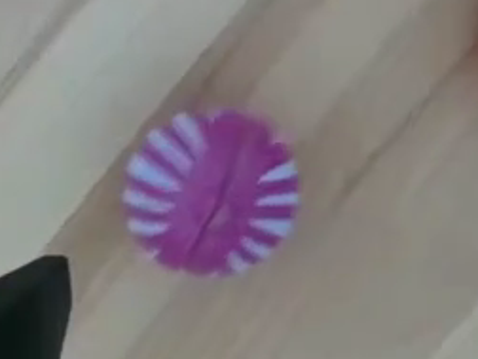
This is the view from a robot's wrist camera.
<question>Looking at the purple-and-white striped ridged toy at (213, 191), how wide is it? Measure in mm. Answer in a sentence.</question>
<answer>I'd say 53mm.</answer>
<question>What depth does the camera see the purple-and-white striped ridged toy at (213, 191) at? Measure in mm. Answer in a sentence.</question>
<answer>It's about 180mm away.</answer>
